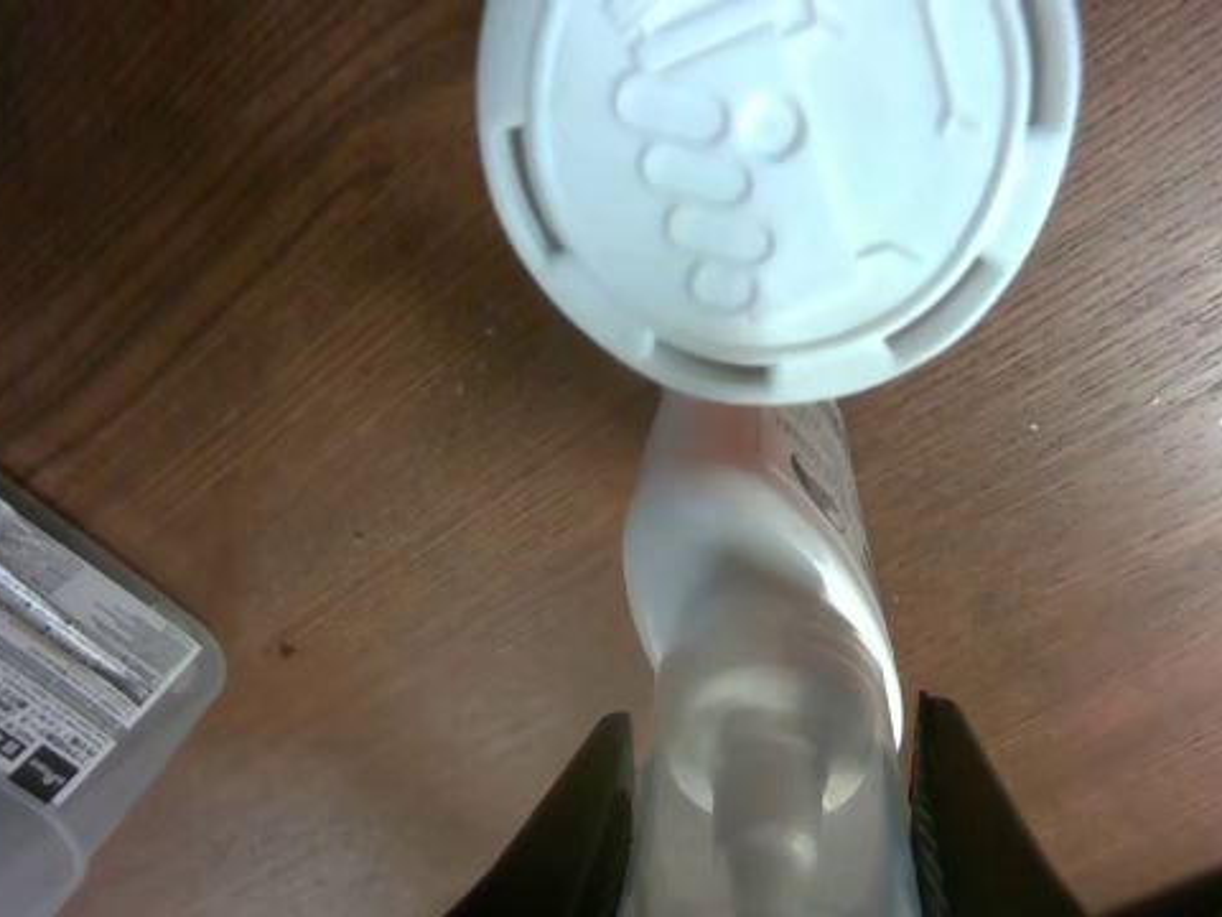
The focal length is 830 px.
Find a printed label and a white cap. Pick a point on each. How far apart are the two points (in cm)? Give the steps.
Printed label: pixel (54, 658), depth ≈ 19.4 cm
White cap: pixel (772, 161), depth ≈ 4.7 cm
Difference across the image ≈ 17.5 cm
Depth difference = 19.4 − 4.7 = 14.7 cm
Distance = √(difference across the image² + depth difference²) = √(17.5² + 14.7²) = 22.9 cm
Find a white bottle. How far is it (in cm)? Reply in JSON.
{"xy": [731, 767], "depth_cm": 7.9}
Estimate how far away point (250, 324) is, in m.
0.195
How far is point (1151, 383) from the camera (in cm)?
19.4
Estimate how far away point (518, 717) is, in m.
0.247
